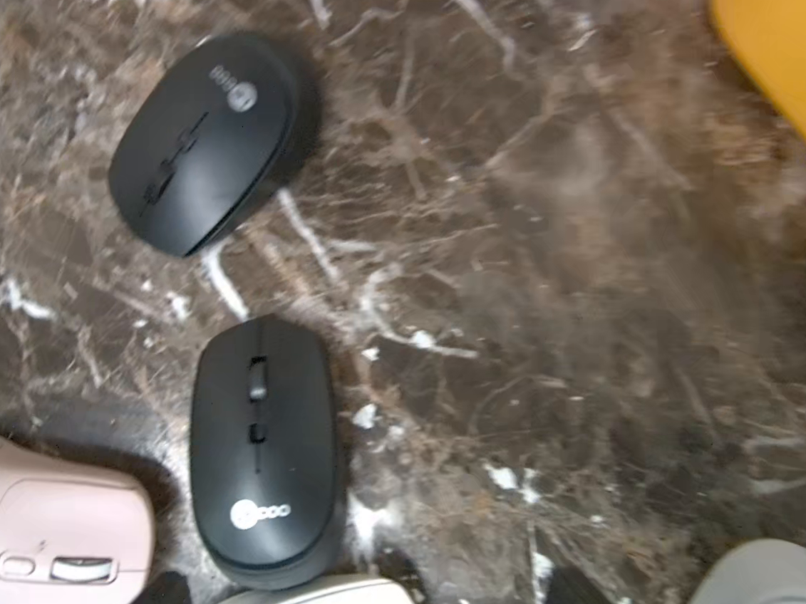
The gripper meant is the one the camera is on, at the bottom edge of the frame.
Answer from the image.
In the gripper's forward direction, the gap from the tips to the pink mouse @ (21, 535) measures 0.058 m.
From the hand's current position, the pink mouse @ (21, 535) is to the left.
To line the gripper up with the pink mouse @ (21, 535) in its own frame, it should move 0.125 m left and 0.052 m down.
